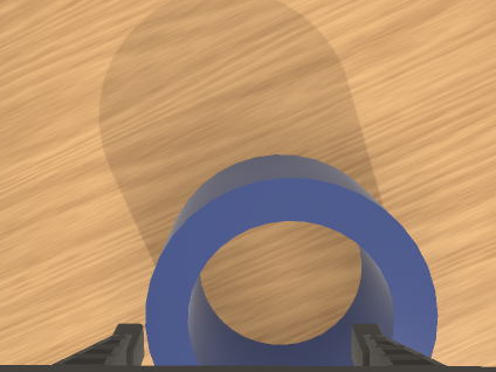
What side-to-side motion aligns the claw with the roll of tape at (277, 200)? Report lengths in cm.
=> 1.1 centimetres to the right
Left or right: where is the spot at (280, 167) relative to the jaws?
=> Right
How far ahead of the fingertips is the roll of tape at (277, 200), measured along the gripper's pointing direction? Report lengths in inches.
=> 1.2 inches
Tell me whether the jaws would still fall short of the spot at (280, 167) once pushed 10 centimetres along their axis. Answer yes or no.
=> No
